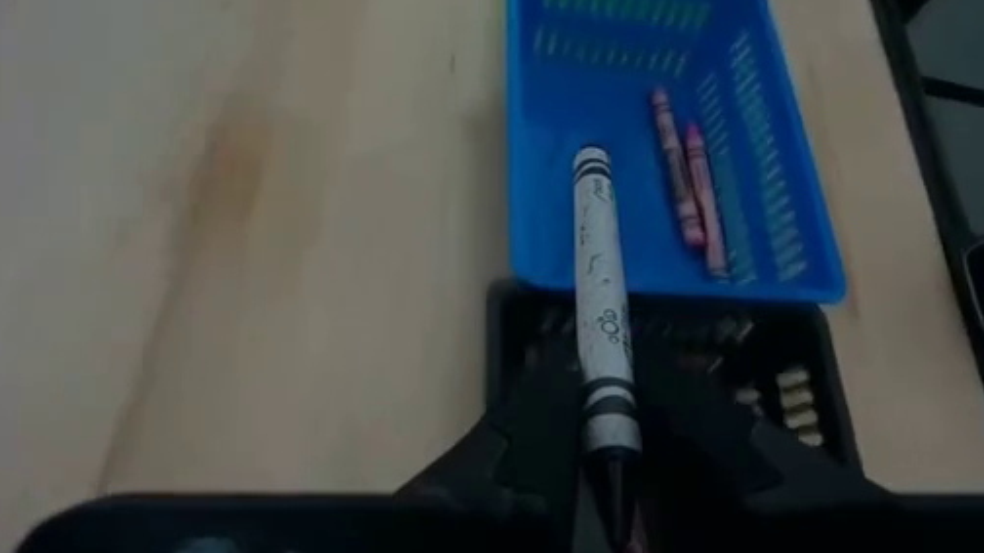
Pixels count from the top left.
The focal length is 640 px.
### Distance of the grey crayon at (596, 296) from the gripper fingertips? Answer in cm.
1.5 cm

